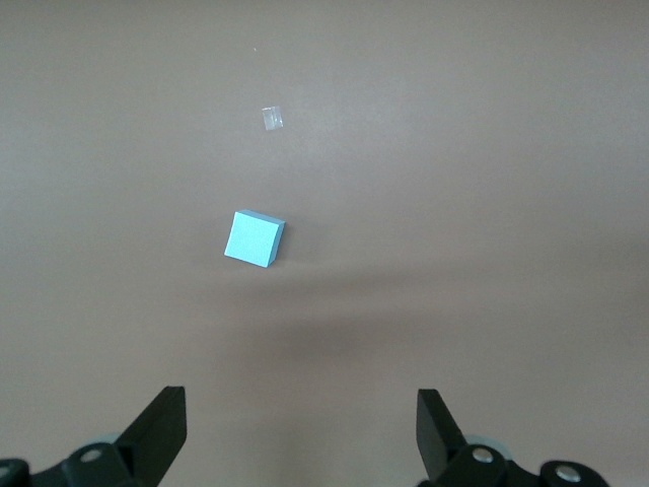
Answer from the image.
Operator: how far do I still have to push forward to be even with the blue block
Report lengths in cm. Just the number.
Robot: 35.6
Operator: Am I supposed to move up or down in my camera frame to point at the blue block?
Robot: up
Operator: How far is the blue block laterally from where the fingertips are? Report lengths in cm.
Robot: left by 8.4
